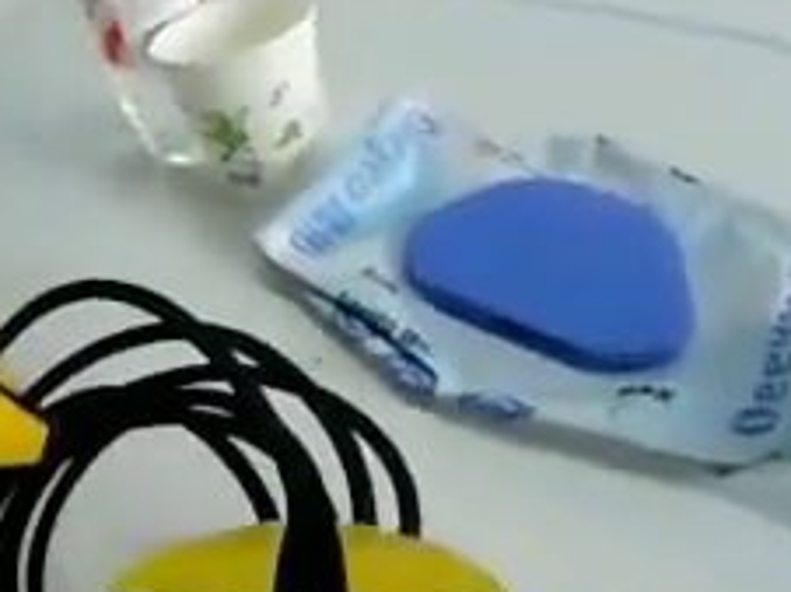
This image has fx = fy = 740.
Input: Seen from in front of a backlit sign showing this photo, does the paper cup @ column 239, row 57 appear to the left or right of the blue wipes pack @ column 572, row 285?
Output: left
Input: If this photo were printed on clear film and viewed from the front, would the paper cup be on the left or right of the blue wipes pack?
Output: left
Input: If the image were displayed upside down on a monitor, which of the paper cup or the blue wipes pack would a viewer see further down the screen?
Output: the paper cup
